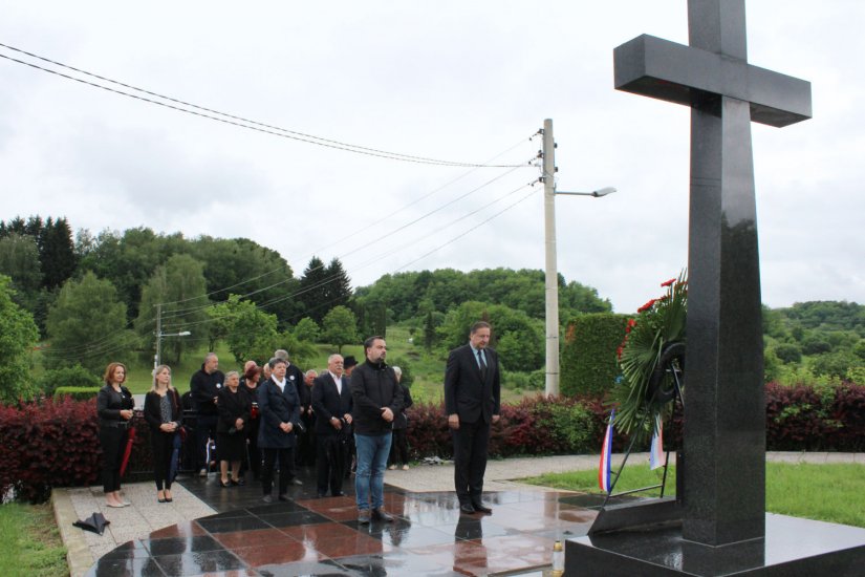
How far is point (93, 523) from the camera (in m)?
7.684
